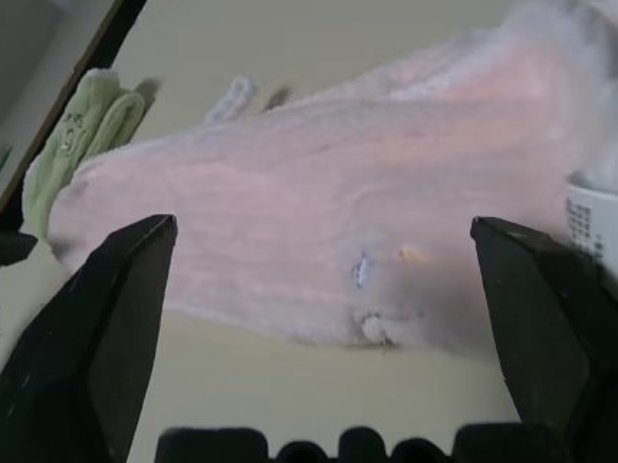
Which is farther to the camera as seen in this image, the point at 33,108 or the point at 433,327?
the point at 33,108

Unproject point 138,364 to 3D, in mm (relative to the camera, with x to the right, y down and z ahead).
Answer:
(-30, 24, 100)

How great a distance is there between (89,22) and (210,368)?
4.406 ft

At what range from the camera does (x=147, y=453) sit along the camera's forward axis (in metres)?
0.250

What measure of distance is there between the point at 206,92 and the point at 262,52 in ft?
0.234

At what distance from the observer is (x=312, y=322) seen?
206 mm

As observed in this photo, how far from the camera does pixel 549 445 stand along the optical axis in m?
0.067

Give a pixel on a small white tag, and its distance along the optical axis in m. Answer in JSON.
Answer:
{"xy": [602, 229], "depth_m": 0.102}

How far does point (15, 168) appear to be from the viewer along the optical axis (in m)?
1.059

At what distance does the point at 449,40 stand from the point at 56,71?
1.390 m

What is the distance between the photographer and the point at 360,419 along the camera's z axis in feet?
0.574

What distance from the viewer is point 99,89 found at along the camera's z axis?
54.3cm

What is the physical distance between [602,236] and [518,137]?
0.076 meters

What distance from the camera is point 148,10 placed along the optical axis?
83.3 cm

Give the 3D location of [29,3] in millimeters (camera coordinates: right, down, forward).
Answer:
(-1015, -826, 1919)

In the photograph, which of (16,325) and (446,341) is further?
(16,325)

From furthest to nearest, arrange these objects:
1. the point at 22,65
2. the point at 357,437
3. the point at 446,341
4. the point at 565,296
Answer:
the point at 22,65
the point at 446,341
the point at 565,296
the point at 357,437

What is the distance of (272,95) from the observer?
13.30 inches
